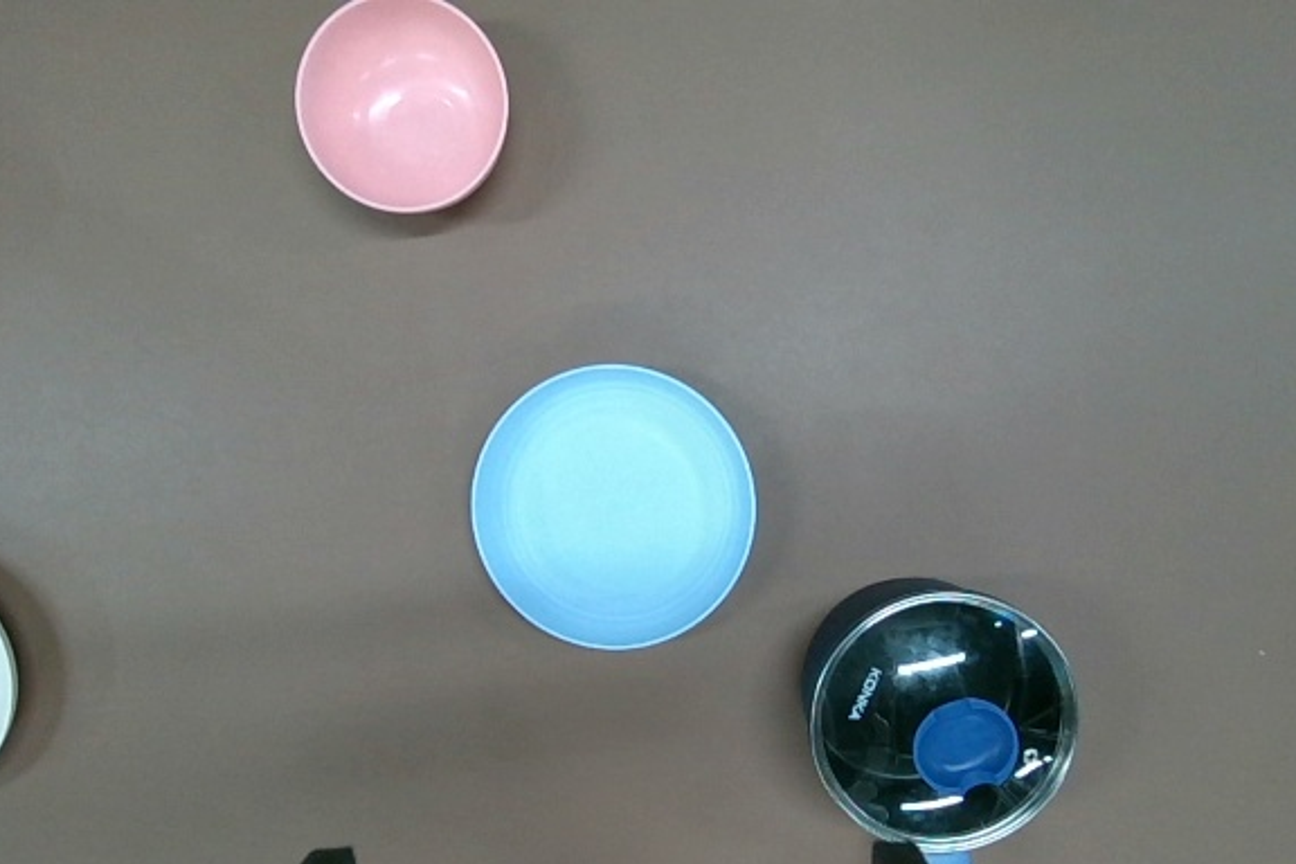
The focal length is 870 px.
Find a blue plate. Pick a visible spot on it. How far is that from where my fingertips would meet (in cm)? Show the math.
Where the fingertips would meet: pixel (616, 860), depth ≈ 16.4 cm
Blue plate: pixel (613, 507), depth ≈ 62.8 cm
Forward = object depth − fingertip depth = 62.8 − 16.4 = 46.4 cm
Right of the fingertips ≈ -3.3 cm
Down from the fingertips ≈ -8.6 cm
Total distance = √(forward² + right² + down²) = √(46.4² + (-3.3)² + (-8.6)²) = 47.3 cm
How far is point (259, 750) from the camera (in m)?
0.654
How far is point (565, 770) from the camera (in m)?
0.652
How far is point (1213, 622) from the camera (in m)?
0.629
